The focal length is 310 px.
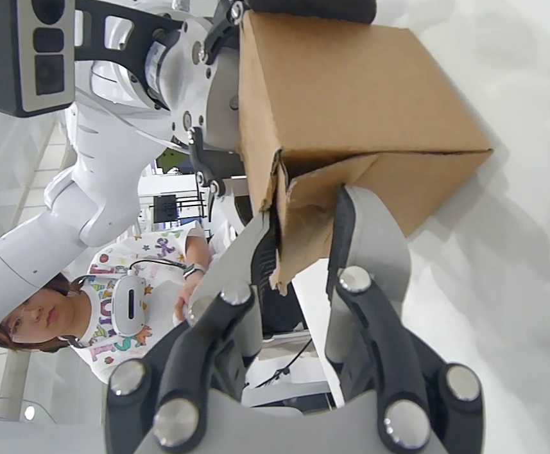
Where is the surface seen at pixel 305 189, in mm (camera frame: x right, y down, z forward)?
(11, -14, 107)

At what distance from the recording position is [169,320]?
870mm

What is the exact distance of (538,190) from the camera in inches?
4.09

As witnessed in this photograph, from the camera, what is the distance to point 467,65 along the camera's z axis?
12.4 centimetres

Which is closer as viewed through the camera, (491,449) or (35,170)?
(491,449)

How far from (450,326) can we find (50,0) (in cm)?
24.7

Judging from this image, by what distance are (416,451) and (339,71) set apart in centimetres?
12.1

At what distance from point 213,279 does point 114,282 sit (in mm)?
889

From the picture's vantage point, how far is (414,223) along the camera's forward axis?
160 mm

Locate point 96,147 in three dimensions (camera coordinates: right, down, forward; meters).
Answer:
(-0.190, -0.086, 0.336)

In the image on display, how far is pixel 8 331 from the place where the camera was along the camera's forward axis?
714 mm

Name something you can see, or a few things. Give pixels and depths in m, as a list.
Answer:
- carton (348,96): 0.110 m

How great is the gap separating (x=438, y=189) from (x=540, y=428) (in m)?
0.114

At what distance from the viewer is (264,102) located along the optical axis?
11.1cm

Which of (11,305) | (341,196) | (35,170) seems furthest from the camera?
(35,170)

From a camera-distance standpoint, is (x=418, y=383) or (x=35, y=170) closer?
(x=418, y=383)

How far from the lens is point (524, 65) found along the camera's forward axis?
0.101 meters

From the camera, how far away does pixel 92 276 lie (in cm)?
87.6
